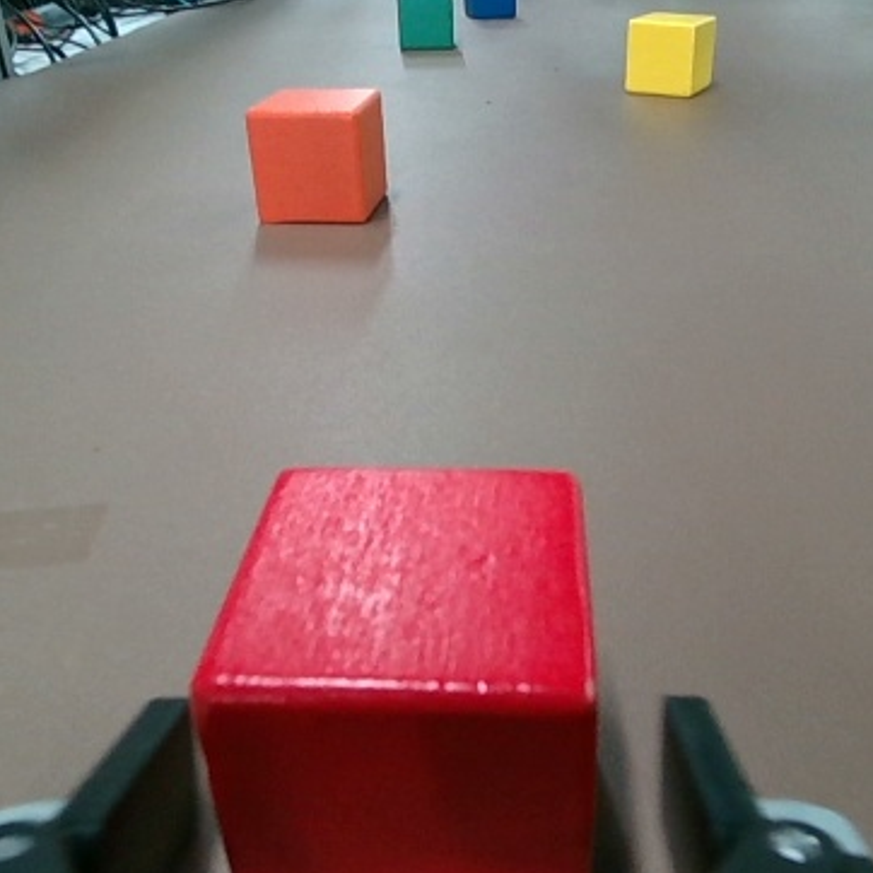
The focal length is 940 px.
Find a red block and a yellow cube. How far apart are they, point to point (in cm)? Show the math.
Red block: at (394, 681), depth: about 11.4 cm
Yellow cube: at (666, 42), depth: about 64.0 cm
Difference in the image plane: about 30.0 cm
Depth difference = 64.0 - 11.4 = 52.6 cm
Straight-line distance = sqrt(difference in the image plane^2 + depth difference^2) = sqrt(30.0^2 + 52.6^2) = 60.6 cm
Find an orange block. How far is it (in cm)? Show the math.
Pixel: (314, 138)
Edges: (252, 156), (384, 156)
Size in pixels = 384 - 252 = 132 px
Physical size: about 5.8 cm
Distance from the camera = focal length * physical size / size in pixels = 940 * 5.8 / 132 = 41.3 cm
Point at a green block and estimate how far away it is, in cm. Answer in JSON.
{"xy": [425, 10], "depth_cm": 85.5}
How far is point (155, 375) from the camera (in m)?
0.290
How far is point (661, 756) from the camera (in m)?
0.156
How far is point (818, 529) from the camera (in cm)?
21.5
